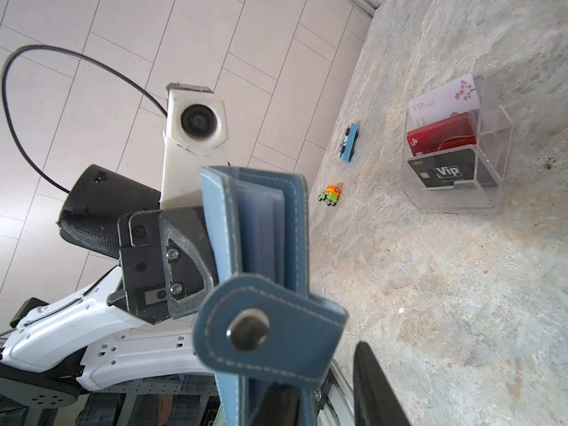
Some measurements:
Tell me which way, left or right, the TCP should go for the pale pink credit card at pixel [453, 98].
1. left
2. right
2
The pale pink credit card at pixel [453, 98]: does the gripper go up or down in its camera picture to point straight at it?
1. up
2. down
1
How far apart are the jaw tips and the blue card holder at pixel [290, 360]?
1. 5.4 cm
2. 2.7 cm
3. 10.9 cm
2
